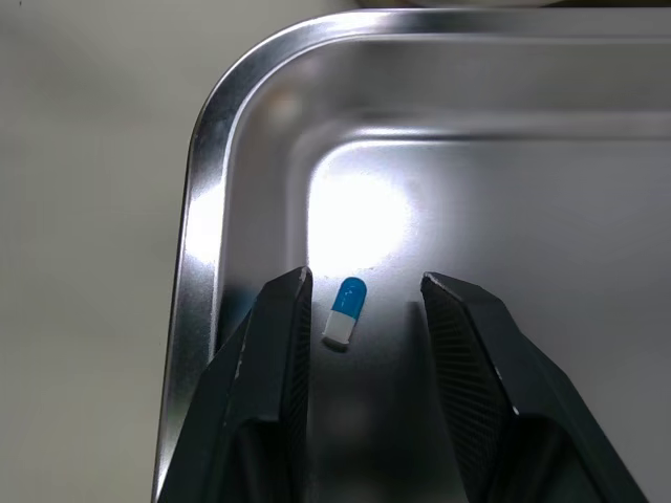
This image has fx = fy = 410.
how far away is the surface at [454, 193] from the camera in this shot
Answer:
about 13.2 cm
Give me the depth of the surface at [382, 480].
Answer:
about 10.1 cm
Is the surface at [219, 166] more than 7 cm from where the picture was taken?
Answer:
yes
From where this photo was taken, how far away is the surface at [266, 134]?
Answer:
about 12.0 cm
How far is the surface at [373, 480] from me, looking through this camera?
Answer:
about 10.1 cm
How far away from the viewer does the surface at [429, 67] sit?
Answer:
about 12.5 cm
